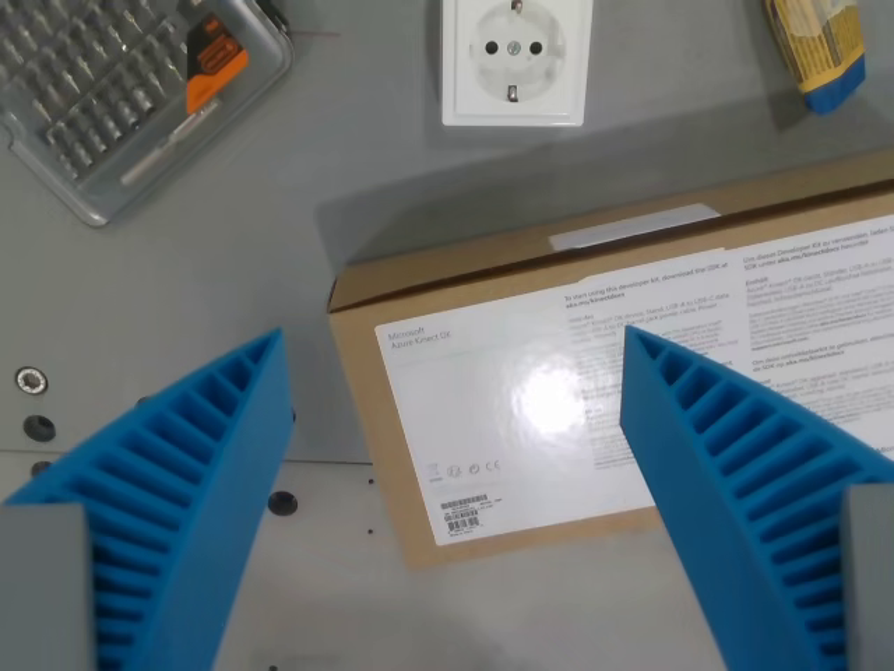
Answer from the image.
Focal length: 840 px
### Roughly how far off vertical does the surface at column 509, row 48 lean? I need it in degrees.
82

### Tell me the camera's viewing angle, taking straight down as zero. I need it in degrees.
25

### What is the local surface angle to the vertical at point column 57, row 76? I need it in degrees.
88

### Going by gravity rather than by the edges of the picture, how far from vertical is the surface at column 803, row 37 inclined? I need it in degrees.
59

